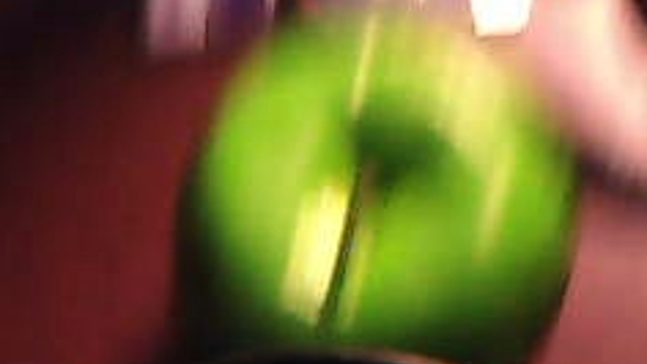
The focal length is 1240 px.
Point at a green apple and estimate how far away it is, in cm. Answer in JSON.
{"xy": [382, 182], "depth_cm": 23.5}
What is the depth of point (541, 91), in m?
0.328
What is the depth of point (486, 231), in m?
0.227
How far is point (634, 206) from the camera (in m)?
0.312
